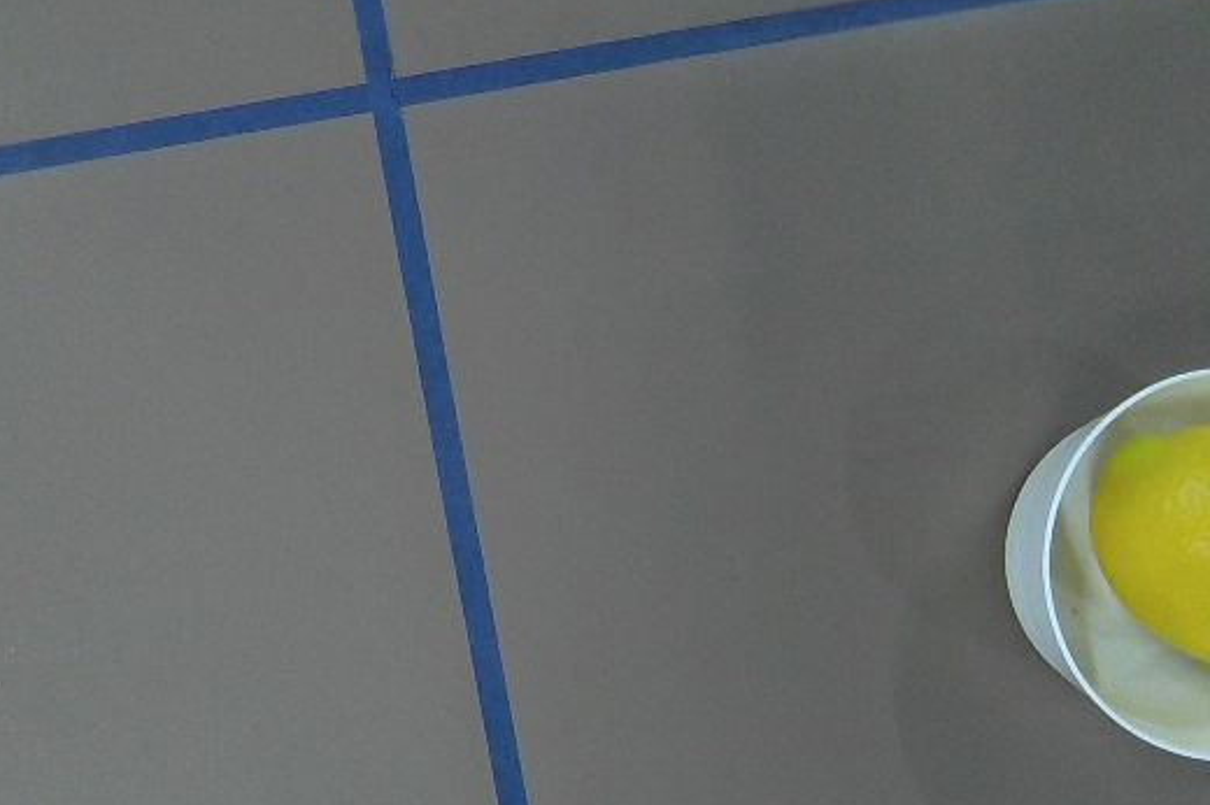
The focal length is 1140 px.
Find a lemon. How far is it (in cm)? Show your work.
Position in the image: (1150, 506)
Opposite edges: (1150, 436), (1150, 629)
Size in pixels = 629 - 436 = 193 px
Real size ≈ 6.2 cm
Depth = focal length · real size / size in pixels = 1140 · 6.2 / 193 = 36.6 cm
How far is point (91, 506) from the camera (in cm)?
37.0
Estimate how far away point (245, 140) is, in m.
0.374
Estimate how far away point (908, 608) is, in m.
0.382
